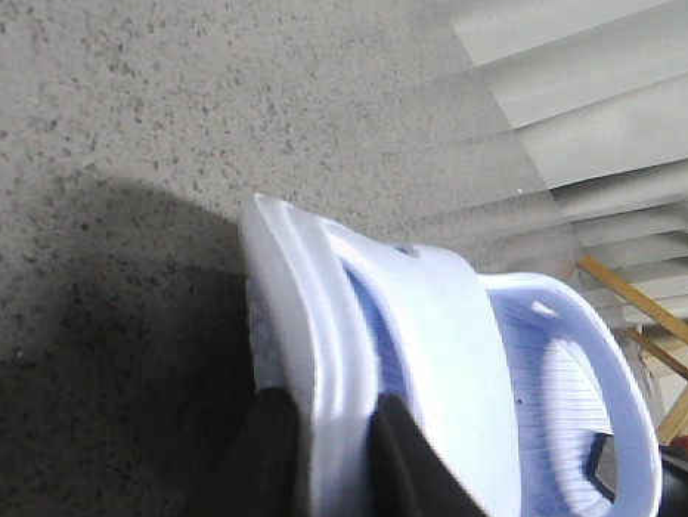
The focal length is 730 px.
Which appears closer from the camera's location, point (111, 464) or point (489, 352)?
point (111, 464)

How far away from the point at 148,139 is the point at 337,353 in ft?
0.37

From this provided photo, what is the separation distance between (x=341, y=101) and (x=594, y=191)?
2.169 ft

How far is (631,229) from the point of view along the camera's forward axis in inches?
39.02

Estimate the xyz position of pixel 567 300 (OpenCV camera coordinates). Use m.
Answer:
(0.078, 0.015, 0.258)

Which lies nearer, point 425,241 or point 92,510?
point 92,510

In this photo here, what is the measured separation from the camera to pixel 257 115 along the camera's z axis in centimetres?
25.5

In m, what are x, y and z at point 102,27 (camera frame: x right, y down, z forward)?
(-0.063, -0.060, 0.188)

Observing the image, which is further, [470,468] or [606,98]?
[606,98]

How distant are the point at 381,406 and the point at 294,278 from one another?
0.03 metres

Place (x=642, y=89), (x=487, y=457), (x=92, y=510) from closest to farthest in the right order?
(x=92, y=510)
(x=487, y=457)
(x=642, y=89)

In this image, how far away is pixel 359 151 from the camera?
338 mm

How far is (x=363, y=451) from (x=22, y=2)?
13.0cm

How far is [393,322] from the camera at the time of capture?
0.498 ft

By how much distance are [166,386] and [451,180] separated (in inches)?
12.78

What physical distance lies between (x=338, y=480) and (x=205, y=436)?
0.11 metres

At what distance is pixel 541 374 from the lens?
274 millimetres

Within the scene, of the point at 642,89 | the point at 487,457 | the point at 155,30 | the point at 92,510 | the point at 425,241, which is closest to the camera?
the point at 92,510

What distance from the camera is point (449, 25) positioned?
555mm

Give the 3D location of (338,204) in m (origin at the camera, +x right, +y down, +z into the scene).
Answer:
(-0.002, -0.023, 0.306)

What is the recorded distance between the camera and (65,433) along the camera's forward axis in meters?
0.15

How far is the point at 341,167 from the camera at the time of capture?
0.32 m

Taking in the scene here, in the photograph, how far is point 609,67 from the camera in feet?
2.08
